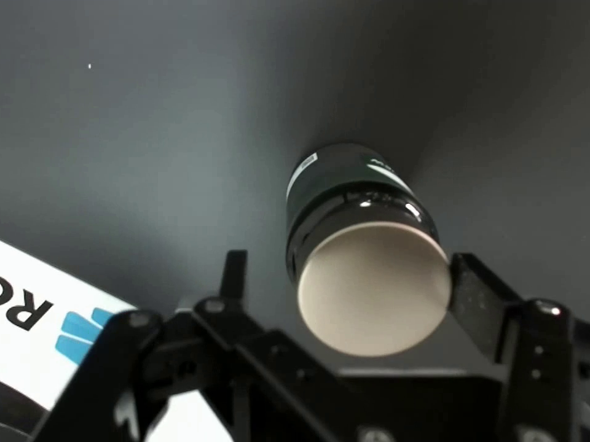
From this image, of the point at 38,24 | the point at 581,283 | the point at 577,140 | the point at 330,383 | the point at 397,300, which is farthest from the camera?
the point at 581,283

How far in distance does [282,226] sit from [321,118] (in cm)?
7.0

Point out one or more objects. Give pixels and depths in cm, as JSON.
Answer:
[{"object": "bottle", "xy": [334, 175], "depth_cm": 20.2}]

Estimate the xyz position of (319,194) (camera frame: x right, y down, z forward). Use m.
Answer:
(0.010, -0.011, 0.188)

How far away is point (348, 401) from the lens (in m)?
0.078

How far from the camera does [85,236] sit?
0.915ft

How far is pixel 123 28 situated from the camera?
0.234m

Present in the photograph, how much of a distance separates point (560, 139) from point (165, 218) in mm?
232

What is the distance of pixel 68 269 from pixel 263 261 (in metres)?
0.129

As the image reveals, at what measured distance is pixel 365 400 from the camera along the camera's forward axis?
0.079 m

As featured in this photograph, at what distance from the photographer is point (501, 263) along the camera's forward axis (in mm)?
290

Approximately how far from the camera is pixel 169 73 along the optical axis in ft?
0.799

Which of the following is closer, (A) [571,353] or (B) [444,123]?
(A) [571,353]

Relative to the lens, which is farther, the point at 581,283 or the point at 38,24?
the point at 581,283

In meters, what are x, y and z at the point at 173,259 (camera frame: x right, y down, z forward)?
(-0.078, 0.025, 0.286)

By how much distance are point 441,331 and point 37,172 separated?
0.912 feet

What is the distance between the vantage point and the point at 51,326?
0.818 ft

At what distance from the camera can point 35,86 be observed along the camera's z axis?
244 mm
